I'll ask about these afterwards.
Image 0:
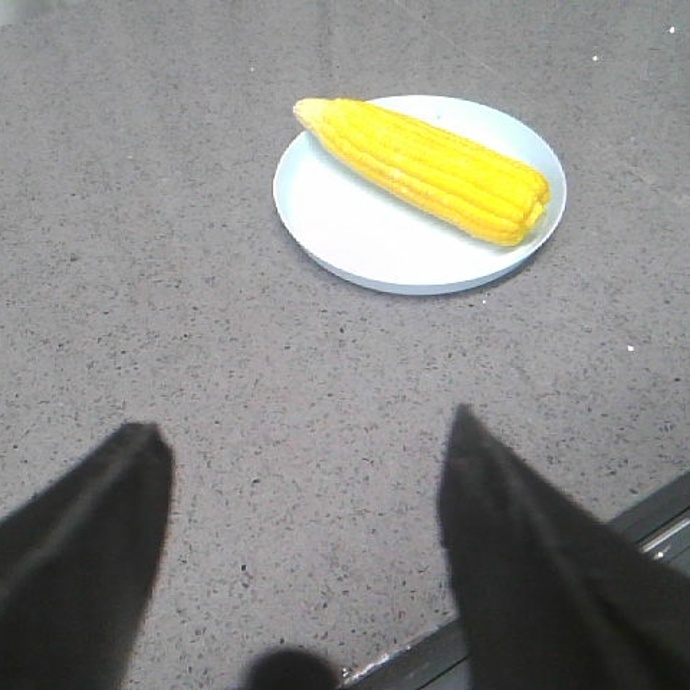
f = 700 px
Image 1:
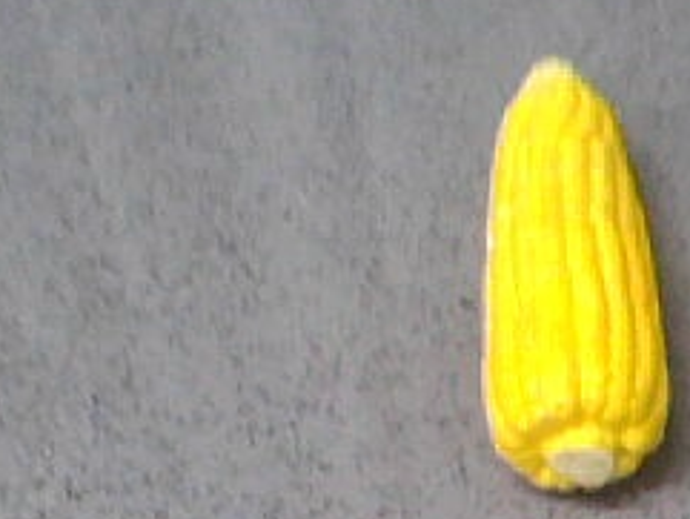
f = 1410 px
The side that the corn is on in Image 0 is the right.
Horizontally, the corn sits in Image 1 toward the right.
